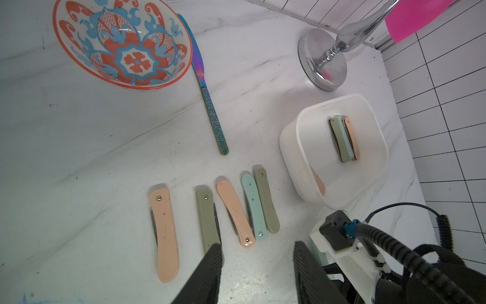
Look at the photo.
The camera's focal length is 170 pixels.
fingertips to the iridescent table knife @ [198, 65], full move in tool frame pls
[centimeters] 8.4 cm to the left; 8.1 cm up; 23.8 cm forward
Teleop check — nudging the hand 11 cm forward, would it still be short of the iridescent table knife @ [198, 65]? yes
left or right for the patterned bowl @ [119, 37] left
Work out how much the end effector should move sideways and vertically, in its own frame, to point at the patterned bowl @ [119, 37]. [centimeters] 16.8 cm to the left; 11.3 cm up
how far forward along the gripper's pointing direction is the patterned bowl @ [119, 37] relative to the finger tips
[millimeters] 193 mm
